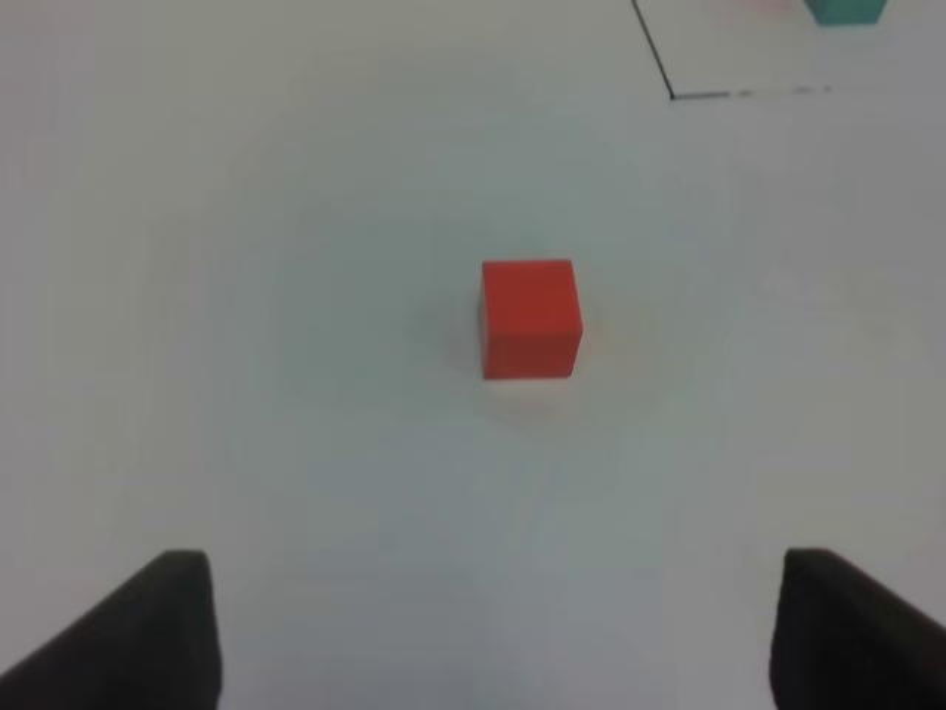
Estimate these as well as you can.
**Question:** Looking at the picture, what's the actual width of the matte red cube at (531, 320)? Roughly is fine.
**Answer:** 41 millimetres

